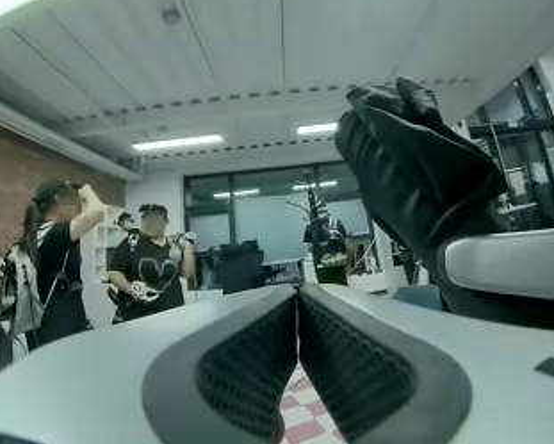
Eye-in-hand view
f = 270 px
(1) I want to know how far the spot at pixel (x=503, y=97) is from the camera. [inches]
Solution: about 190in
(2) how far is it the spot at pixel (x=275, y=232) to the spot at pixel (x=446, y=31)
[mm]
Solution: about 4062mm
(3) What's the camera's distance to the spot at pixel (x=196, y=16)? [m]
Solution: about 1.65m
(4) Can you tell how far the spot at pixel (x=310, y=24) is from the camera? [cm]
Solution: about 182cm
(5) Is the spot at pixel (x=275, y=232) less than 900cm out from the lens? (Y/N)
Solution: Y
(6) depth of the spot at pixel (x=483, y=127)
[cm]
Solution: about 473cm
